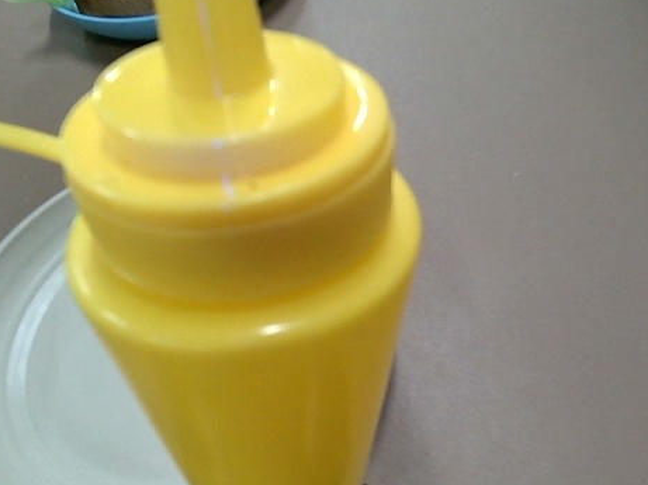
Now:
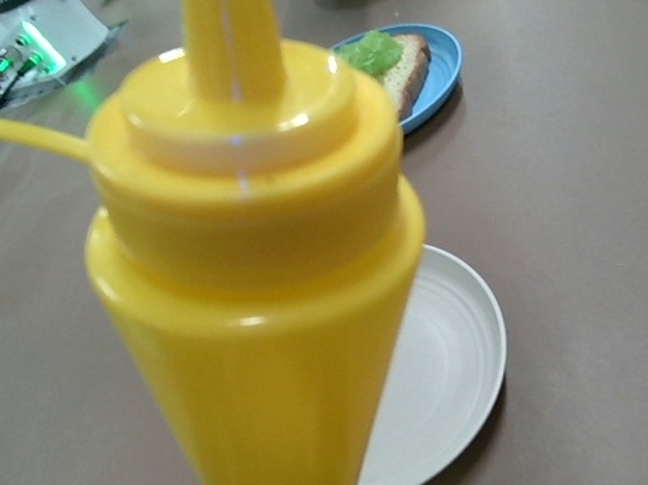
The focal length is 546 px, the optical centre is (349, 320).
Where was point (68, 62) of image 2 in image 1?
out of view
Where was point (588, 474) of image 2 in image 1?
[514, 446]
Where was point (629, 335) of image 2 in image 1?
[538, 265]
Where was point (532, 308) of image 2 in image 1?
hidden
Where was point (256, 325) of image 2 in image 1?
moved
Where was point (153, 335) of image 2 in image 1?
moved
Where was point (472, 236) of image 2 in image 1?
hidden
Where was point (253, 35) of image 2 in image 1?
moved
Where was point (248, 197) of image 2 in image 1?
moved
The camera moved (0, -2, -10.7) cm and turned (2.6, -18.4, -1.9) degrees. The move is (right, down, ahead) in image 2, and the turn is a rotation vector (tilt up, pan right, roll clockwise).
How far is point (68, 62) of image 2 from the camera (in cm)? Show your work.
In image 1: out of view, so can't triangulate
Depth: about 92.5 cm
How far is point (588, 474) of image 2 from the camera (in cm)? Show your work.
In image 1: (514, 446)
Lens distortion: small
Without the rotation = (514, 446) rotated by (-2.6, 18.4, 1.9) degrees = (732, 506)
Shift in x = 732 - 588 = 144 px
Pixels from centre = 732 - 349 = 383 px
Depth = (focal length * move right - pixels from centre * move ahead) / shift = (546 * 0 - 383 * (-10.7)) / 144 = (0 - (-4098.1)) / 144 = 4098.1 / 144 = 28.5 cm
